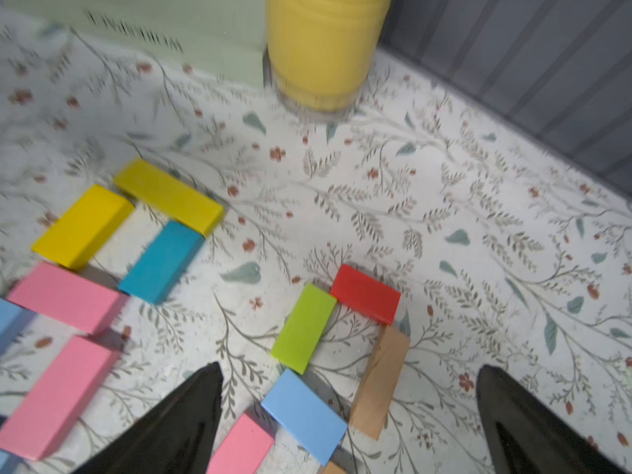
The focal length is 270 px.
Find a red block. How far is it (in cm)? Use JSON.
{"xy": [358, 291], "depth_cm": 24.0}
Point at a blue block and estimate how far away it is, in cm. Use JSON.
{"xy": [291, 402], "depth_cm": 19.8}
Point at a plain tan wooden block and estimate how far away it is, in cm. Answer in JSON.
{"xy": [388, 357], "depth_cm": 22.5}
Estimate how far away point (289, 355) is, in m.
0.21
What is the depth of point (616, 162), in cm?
41.1
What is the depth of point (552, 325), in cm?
28.9
